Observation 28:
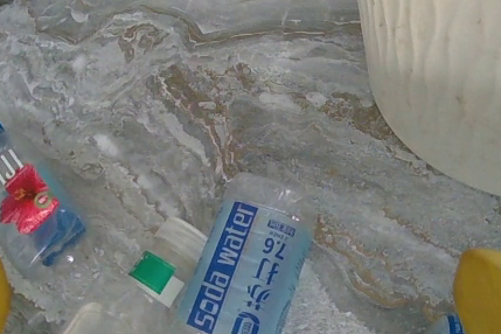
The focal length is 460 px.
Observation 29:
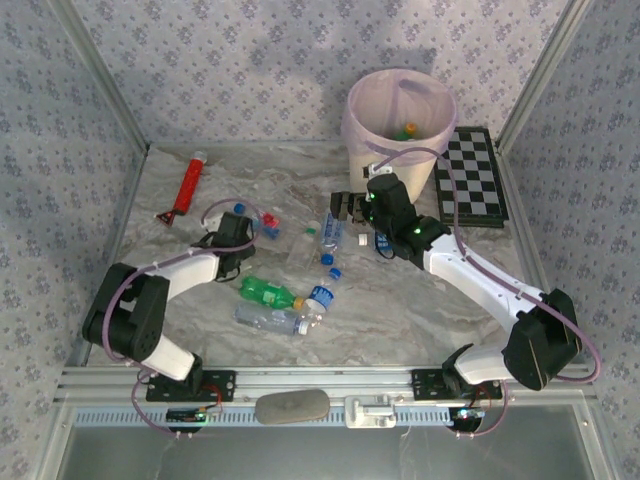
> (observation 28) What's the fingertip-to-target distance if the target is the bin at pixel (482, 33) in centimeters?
About 14.4 centimetres.
